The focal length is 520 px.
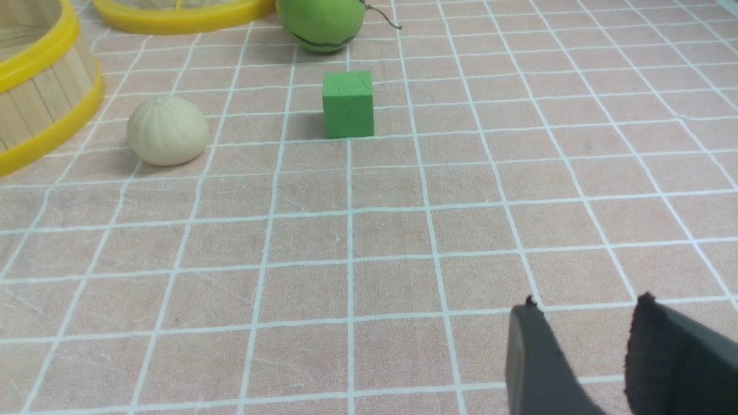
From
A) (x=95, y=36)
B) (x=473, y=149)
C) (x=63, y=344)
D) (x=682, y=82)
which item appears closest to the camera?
(x=63, y=344)

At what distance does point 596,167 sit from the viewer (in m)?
0.35

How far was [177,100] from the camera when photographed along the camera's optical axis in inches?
14.07

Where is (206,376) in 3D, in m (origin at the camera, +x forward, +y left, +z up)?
(0.247, 0.081, -0.075)

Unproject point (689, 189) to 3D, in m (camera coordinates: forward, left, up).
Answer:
(0.332, -0.196, 0.018)

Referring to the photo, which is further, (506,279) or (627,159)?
(627,159)

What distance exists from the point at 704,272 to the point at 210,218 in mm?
284

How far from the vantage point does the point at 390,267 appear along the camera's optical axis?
29.3cm

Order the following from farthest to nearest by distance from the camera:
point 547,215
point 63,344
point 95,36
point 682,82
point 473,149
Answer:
point 95,36 > point 682,82 > point 473,149 > point 547,215 > point 63,344

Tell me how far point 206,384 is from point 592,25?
46.8 centimetres

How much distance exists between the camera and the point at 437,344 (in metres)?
0.26

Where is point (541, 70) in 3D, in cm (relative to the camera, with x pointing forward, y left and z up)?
(44.6, -13.7, 12.5)

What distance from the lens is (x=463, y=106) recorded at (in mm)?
410

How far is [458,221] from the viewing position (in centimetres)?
31.8

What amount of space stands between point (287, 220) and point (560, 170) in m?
0.18

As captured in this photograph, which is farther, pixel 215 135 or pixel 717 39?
pixel 717 39

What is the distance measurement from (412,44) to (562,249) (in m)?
0.27

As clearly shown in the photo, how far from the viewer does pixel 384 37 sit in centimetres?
50.1

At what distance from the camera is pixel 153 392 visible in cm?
24.2

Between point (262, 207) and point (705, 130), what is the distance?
31.6cm

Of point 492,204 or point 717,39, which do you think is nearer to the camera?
point 492,204

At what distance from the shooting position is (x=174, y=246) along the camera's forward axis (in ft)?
1.01

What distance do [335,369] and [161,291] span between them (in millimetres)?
108
